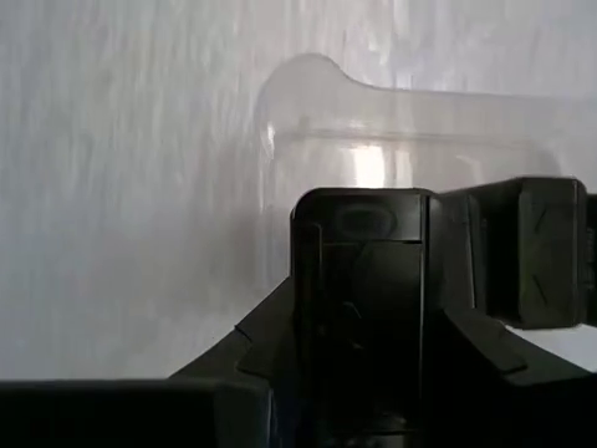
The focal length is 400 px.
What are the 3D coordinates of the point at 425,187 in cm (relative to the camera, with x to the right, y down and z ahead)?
(7.3, -2.1, 22.8)

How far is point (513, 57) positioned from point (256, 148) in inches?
6.42

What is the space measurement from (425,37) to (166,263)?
190 mm

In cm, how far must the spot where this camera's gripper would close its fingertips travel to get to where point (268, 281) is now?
11.3

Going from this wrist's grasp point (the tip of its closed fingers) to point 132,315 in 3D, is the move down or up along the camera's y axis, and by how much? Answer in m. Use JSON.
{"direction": "down", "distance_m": 0.027}

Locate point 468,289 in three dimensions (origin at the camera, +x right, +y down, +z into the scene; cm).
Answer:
(6.8, 2.6, 15.8)

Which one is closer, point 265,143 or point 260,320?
point 260,320

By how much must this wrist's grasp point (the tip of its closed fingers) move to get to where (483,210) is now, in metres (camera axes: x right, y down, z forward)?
(0.060, -0.025, 0.053)

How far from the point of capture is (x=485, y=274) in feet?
0.526

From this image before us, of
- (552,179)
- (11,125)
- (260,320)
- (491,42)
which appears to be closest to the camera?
(260,320)

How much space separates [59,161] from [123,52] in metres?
0.063

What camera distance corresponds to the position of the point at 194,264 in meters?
0.212

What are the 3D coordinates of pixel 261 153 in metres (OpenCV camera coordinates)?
(-0.019, -0.037, 0.216)

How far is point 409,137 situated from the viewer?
226mm

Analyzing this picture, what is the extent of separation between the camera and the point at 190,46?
210 mm

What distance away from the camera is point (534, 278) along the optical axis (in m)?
0.148

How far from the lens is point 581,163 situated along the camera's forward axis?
0.242 metres

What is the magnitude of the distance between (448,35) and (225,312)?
200 mm

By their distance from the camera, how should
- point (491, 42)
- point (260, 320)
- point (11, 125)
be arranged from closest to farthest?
point (260, 320), point (11, 125), point (491, 42)

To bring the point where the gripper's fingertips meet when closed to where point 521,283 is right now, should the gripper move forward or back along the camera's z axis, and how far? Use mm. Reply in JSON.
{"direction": "forward", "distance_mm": 39}

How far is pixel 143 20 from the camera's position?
0.207 metres

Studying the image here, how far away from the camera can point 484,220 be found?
16.1cm

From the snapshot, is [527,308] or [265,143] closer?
[527,308]

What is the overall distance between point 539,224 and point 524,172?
10.5 centimetres

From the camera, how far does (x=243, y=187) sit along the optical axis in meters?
0.215

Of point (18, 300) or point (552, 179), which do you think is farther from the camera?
point (18, 300)

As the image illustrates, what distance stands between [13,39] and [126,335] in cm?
15.5
